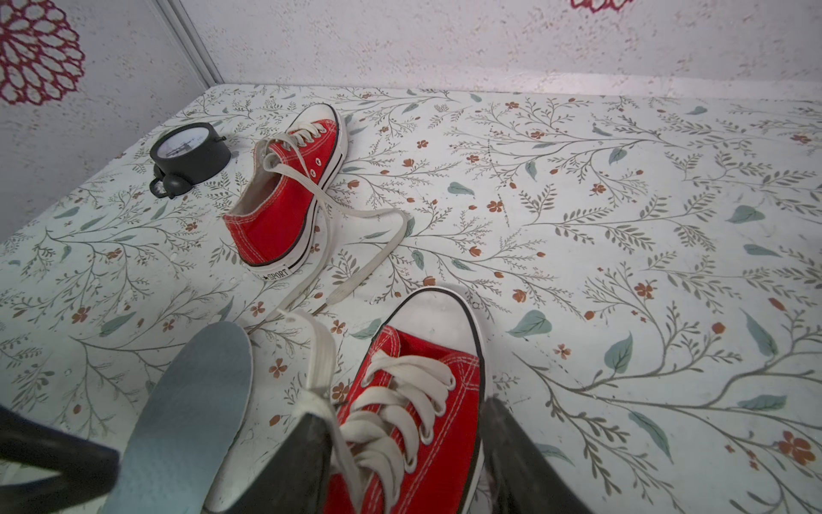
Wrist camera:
**To set a block down between the blue-grey insole and the red shoe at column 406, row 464 in the image, which side of the blue-grey insole should it go on, left or right?**
right

**If the blue-grey insole switched sides relative to the gripper, would it end up on the camera's right?**
yes

